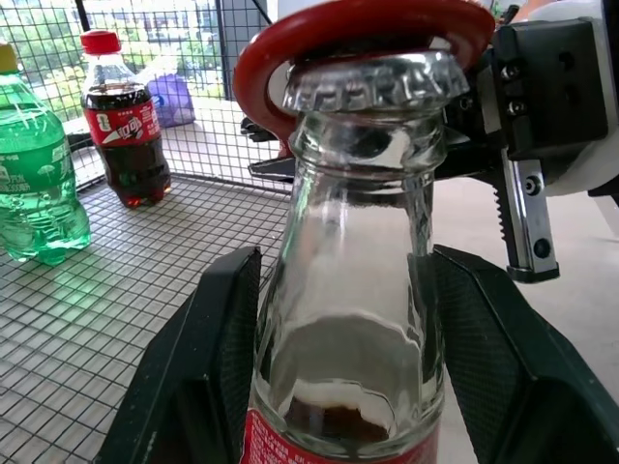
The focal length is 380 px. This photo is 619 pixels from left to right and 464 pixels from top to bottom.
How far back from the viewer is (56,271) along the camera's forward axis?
0.29 m

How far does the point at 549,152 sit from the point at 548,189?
0.03 metres

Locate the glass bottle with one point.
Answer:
[352,318]

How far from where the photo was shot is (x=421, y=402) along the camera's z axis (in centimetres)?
8.3

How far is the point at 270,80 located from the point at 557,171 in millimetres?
112

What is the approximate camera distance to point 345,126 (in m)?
0.07

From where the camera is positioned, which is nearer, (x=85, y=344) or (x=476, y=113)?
(x=476, y=113)

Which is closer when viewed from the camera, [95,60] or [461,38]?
[461,38]

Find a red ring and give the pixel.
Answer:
(281, 48)

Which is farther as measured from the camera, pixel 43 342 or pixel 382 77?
pixel 43 342

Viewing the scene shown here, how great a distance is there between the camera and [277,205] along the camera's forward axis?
0.38 meters

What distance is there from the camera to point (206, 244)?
0.32 m

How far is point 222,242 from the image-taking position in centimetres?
32.5

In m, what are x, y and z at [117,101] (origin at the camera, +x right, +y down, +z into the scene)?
(-0.162, -0.113, 0.318)

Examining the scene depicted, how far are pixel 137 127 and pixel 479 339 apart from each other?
0.34 meters

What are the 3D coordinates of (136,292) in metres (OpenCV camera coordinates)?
(-0.124, 0.041, 0.271)

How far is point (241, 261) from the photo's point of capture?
3.55 inches

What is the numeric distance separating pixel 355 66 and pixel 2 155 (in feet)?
0.90

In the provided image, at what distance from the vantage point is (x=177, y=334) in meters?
0.07
